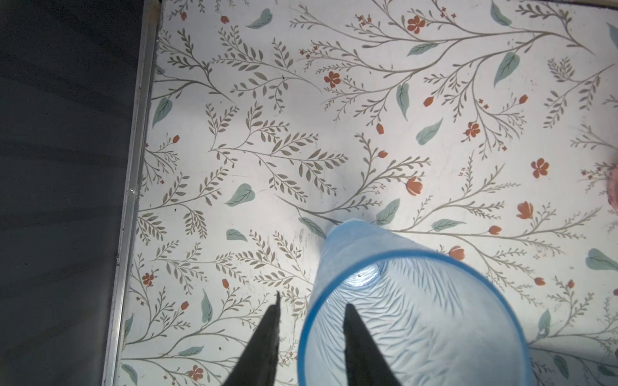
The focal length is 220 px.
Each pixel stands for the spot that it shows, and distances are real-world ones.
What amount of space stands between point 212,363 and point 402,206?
25.0 centimetres

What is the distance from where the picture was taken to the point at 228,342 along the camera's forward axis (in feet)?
0.747

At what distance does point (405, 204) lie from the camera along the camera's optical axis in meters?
0.214

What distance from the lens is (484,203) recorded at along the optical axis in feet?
0.685

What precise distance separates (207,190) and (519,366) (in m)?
0.242

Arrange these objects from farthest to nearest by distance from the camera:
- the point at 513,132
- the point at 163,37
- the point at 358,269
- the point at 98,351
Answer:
the point at 98,351
the point at 163,37
the point at 513,132
the point at 358,269

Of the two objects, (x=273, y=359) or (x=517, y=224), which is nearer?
(x=273, y=359)

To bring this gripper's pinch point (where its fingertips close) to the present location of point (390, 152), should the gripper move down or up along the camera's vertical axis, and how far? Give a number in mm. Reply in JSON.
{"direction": "up", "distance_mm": 88}

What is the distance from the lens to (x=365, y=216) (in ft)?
0.710

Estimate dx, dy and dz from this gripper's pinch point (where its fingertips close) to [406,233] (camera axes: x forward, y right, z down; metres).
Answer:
(0.120, 0.096, -0.013)

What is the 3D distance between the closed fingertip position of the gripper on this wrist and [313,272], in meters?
0.129

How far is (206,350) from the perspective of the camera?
0.752 feet

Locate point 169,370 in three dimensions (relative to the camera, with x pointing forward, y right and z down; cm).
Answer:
(23.2, -15.0, 17.8)

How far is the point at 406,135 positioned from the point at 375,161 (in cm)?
3.8

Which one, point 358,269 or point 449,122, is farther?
point 449,122

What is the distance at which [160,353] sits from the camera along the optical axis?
0.763ft

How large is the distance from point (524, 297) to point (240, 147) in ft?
1.016

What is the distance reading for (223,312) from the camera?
22.7 cm

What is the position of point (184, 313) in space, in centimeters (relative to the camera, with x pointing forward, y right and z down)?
(23.0, -13.2, 12.0)

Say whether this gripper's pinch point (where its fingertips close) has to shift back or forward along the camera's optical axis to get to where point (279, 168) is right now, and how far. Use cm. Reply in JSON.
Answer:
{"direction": "forward", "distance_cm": 12.7}

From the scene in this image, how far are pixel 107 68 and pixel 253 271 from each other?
264 millimetres

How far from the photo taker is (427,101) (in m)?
0.210

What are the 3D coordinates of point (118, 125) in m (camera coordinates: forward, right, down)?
(0.260, -0.229, -0.076)

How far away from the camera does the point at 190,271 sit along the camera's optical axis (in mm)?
229

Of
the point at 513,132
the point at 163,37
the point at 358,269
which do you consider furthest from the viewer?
the point at 163,37

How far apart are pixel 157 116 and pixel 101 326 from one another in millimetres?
258
